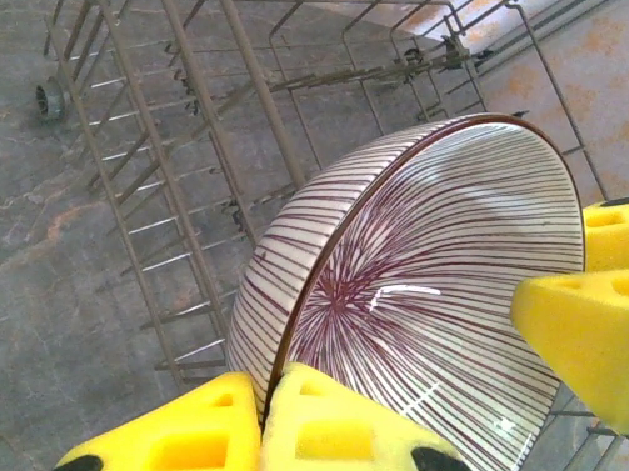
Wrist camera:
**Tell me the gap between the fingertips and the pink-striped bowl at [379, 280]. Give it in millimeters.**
approximately 74 mm

